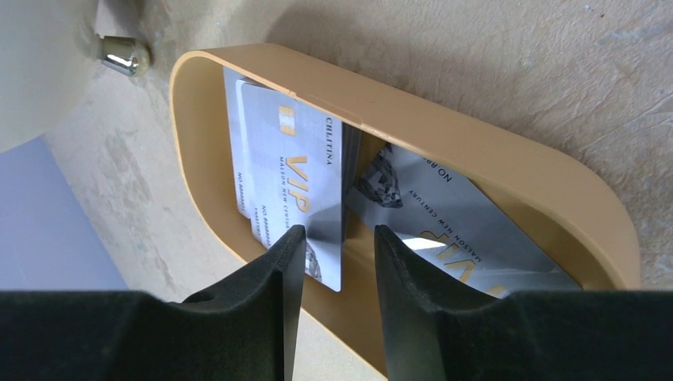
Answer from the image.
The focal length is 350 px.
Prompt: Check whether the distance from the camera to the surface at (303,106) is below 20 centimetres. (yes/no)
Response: Yes

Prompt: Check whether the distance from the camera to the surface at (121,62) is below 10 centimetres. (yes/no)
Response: No

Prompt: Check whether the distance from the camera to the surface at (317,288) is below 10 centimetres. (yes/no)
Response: No

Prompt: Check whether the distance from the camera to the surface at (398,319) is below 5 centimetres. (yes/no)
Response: No

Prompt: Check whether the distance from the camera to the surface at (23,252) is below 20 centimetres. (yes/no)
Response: No

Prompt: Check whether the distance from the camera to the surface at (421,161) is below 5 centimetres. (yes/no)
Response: No

